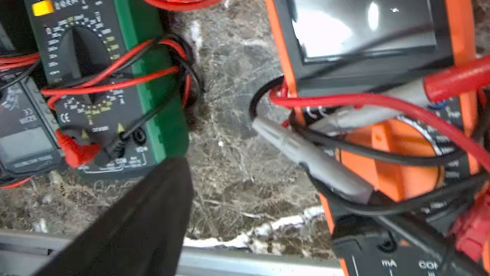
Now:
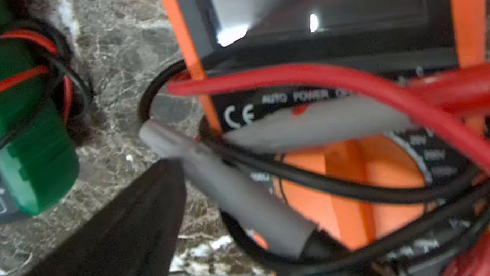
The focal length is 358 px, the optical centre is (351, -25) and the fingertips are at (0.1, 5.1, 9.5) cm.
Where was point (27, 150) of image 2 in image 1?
[164, 122]
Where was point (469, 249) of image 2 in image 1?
[468, 209]
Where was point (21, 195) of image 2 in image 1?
[157, 154]
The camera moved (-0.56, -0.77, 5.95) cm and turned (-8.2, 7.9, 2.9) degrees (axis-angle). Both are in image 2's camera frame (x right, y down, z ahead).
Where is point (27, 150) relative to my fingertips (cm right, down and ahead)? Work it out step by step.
In image 1: (164, 122)
Lens distortion: small
Without the rotation = (164, 122) rotated by (8.2, -7.9, -2.9) degrees = (115, 85)
Parallax in x = 115 - 27 = 88 px
Pixels from centre = 115 - 351 = -236 px
Depth = (focal length · move right - pixels from centre · move ahead) / parallax = (358 · (-0.56) - (-236) · 5.95) / 88 = (-200.48 - (-1404.2)) / 88 = 1203.72 / 88 = 13.7 cm
Right of the camera ≈ -12.5 cm
Down from the camera ≈ 6.2 cm
Offset = (right, down, depth) - fingertips = (-12.5, 6.2, 13.7) - (0.1, 5.1, 9.5) = (-12.6, 1.1, 4.2) cm
Between the fingers? no
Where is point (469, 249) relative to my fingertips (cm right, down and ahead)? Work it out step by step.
In image 1: (468, 209)
Lens distortion: small
Without the rotation = (468, 209) rotated by (8.2, -7.9, -2.9) degrees = (418, 131)
Parallax in y = 131 - 249 = -118 px
Pixels from centre = 131 - (-25) = 156 px
Depth = (focal length · move down - pixels from centre · move ahead) / parallax = (358 · (-0.77) - 156 · 5.95) / (-118) = (-275.66 - 928.2) / (-118) = -1203.86 / (-118) = 10.2 cm
Right of the camera ≈ 3.3 cm
Down from the camera ≈ 7.3 cm
Offset = (right, down, depth) - fingertips = (3.3, 7.3, 10.2) - (0.1, 5.1, 9.5) = (3.2, 2.2, 0.7) cm
Between the fingers? no
